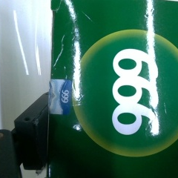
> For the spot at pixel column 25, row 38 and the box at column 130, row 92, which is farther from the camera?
the spot at pixel column 25, row 38
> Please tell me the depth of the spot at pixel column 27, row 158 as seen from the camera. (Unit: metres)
0.074 metres
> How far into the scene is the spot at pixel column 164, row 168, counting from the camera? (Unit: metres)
0.071 metres
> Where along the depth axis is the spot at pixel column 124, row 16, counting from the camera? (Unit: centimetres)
7.5 centimetres
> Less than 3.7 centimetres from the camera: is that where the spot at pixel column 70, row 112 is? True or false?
false
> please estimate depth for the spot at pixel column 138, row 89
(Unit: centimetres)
7.3 centimetres
